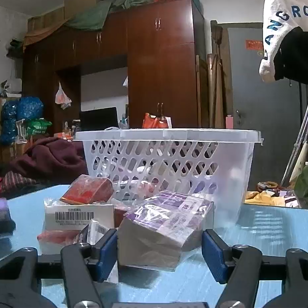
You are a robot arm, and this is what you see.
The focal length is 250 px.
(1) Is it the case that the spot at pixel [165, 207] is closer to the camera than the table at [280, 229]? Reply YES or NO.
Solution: YES
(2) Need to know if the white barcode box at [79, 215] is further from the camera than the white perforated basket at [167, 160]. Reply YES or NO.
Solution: NO
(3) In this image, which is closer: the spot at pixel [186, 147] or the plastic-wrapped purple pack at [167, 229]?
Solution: plastic-wrapped purple pack at [167, 229]
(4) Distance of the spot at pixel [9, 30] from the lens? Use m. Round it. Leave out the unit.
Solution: 3.41
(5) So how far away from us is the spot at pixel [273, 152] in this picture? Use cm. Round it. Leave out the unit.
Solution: 250
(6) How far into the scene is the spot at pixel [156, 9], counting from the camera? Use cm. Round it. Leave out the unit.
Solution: 249
